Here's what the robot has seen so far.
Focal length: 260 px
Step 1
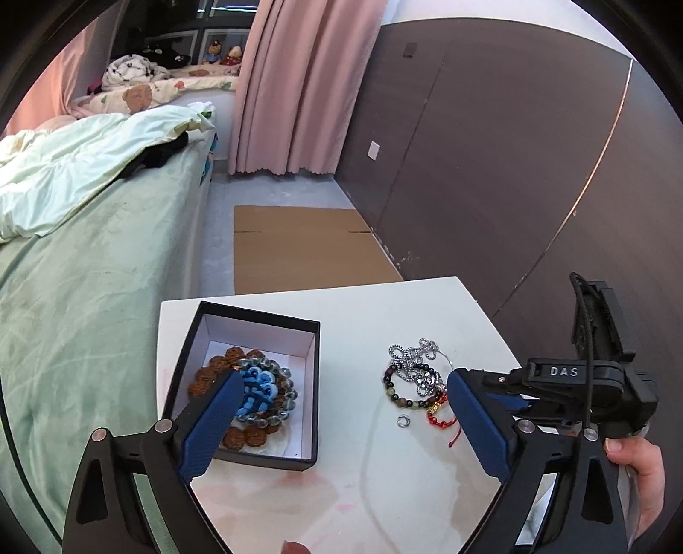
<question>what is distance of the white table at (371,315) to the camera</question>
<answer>Around 0.319 m.</answer>
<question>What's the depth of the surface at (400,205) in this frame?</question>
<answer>Around 1.086 m.</answer>
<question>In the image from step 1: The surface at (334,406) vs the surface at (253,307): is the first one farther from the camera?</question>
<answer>No.</answer>
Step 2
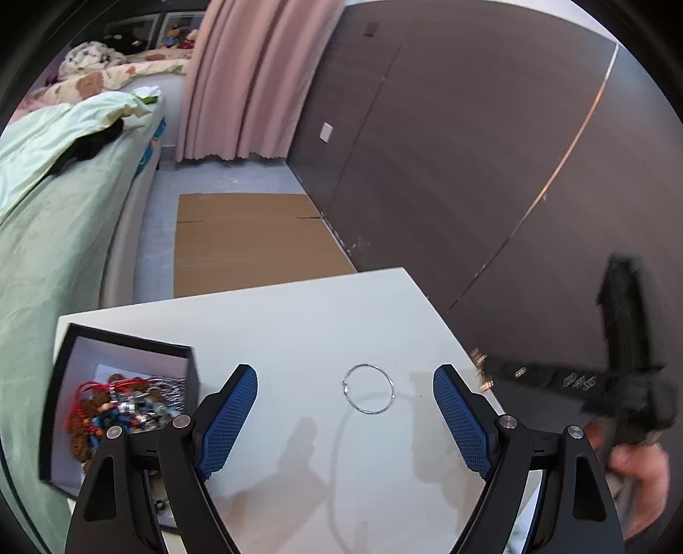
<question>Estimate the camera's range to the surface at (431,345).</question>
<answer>Around 0.292 m.</answer>
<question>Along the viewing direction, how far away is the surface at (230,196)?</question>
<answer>Around 1.122 m.</answer>
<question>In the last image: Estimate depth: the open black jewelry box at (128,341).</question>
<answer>Around 0.127 m.</answer>
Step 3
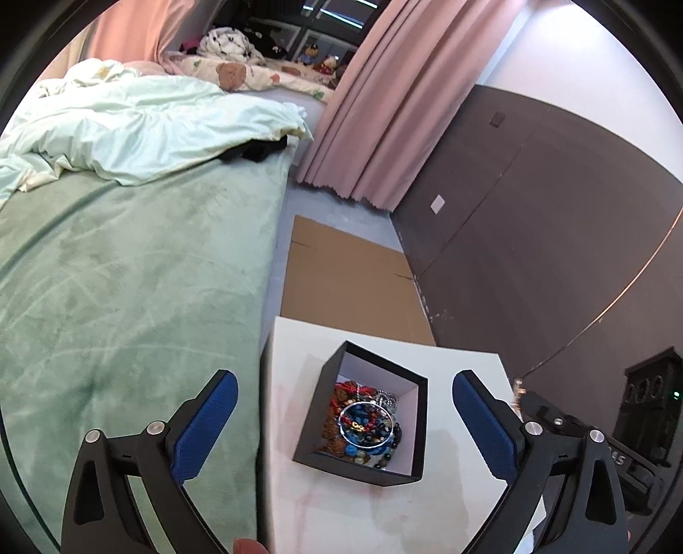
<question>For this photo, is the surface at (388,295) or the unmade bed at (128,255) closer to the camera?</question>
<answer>The unmade bed at (128,255).</answer>
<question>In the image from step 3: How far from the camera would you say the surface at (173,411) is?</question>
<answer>Around 0.180 m.</answer>
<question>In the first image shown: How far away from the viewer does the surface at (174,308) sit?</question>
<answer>Around 0.242 m.</answer>
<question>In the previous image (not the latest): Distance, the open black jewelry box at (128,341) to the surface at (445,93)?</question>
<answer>Around 0.897 m.</answer>
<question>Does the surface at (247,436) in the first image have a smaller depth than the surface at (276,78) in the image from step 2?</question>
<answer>Yes.</answer>
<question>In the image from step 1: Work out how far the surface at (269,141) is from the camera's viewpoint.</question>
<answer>Around 1.290 m.</answer>
